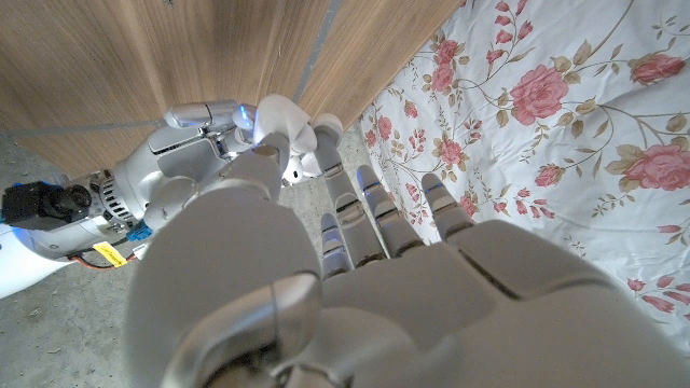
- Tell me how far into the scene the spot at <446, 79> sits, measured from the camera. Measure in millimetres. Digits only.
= 534
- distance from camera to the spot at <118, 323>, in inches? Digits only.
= 21.4
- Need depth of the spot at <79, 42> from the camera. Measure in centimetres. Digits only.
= 28.6
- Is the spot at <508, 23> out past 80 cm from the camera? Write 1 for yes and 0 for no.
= 0
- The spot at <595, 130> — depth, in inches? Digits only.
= 14.1
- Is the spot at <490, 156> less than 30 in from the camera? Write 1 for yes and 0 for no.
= 1
